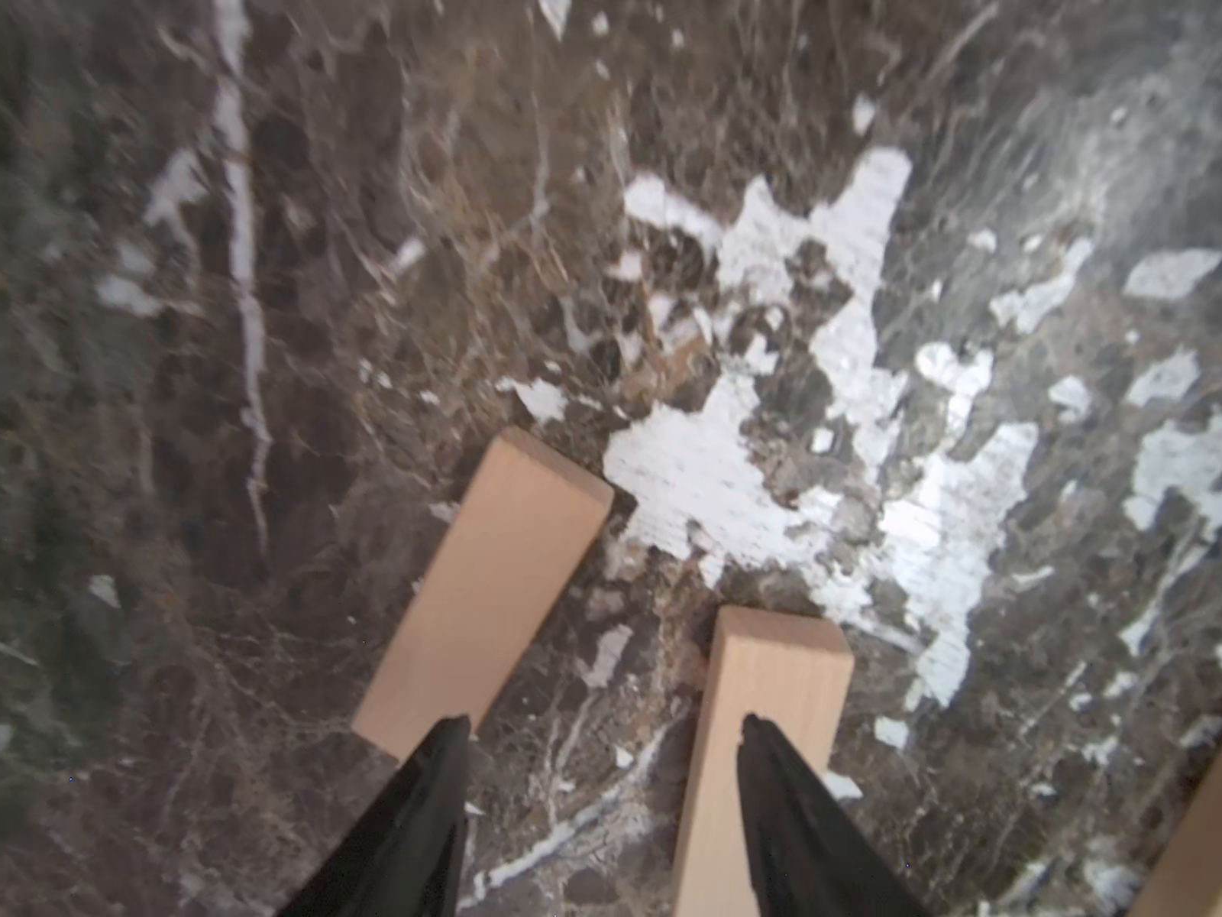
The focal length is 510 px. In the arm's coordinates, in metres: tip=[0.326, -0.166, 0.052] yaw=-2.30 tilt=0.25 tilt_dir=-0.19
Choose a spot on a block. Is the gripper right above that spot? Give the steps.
Block: pixel (535, 504)
Spot straight below the gripper: (624, 622)
Gap right in the image ≈ -0.018 m
Gap up in the image ≈ 0.035 m
Image right, in the arm's axes = (cos(yaw), sin(yaw)) = (cos(-2.30), sin(-2.30)) = (-0.666, -0.746)
Image up, in the arm's axes = (-sin(yaw), cos(yaw)) = (0.746, -0.666)
Move = gap right × image right + gap up × image up = -0.018 × (-0.666, -0.746) + 0.035 × (0.746, -0.666) = (0.038, -0.010) m
Goal = tip + move = (0.326, -0.166) + (0.038, -0.010) = (0.364, -0.176) m
Distance to move = √(0.038² + (-0.010)²) = 0.039 m
Lined up (within 0.02 m)? 0.039 ≥ 0.02, so no
